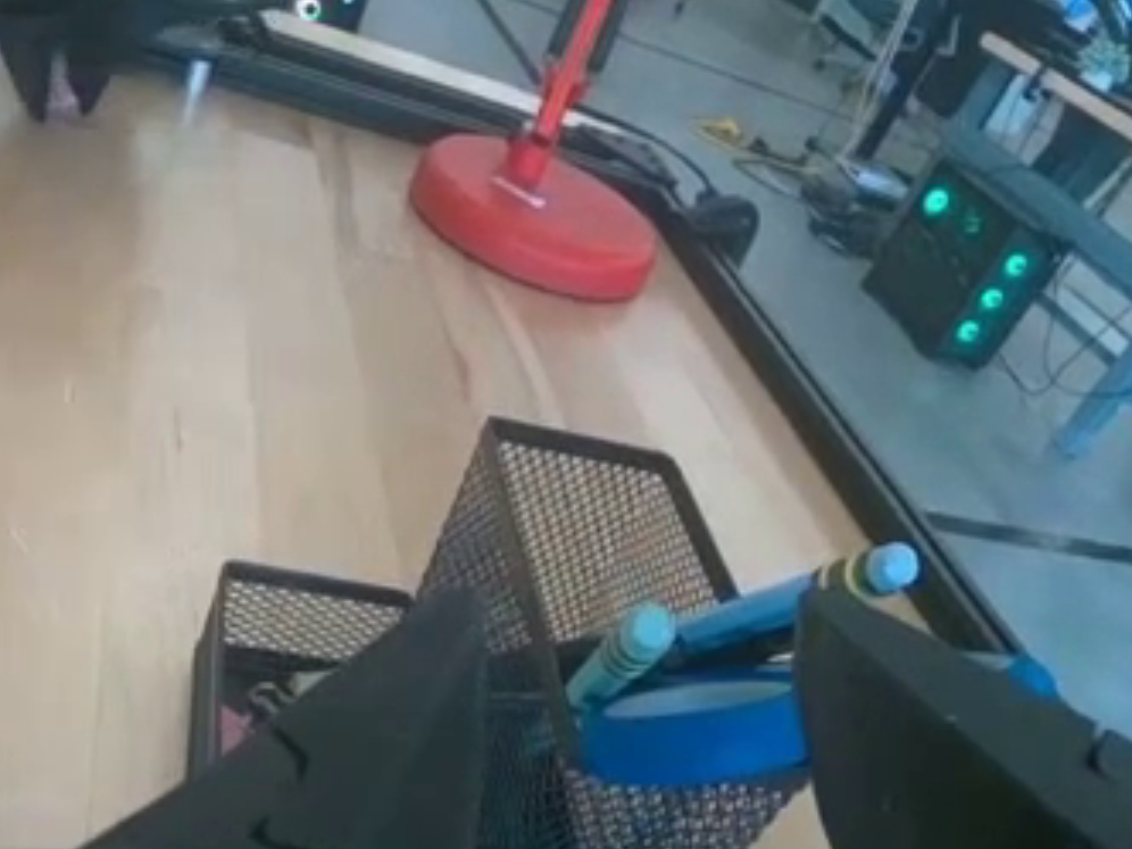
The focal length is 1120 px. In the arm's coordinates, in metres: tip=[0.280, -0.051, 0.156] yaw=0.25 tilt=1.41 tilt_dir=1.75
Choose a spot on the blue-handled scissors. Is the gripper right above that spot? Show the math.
Blue-handled scissors: pixel (707, 727)
Going straight down, the gripper lands: below the picture
Offset right in the picture ≈ 0.033 m
Offset up in the picture ≈ 0.035 m
Picture right, in the arm's axes = (cos(yaw), sin(yaw)) = (cos(0.25), sin(0.25)) = (0.969, 0.247)
Picture up, in the arm's axes = (-sin(yaw), cos(yaw)) = (-0.247, 0.969)
Move = offset right × picture right + offset up × picture up = 0.033 × (0.969, 0.247) + 0.035 × (-0.247, 0.969) = (0.023, 0.042) m
New position = tip + move = (0.280, -0.051) + (0.023, 0.042) = (0.303, -0.009) m
Distance to move = √(0.023² + 0.042²) = 0.048 m
Lined up (within 0.02 m)? 0.048 ≥ 0.02, so no
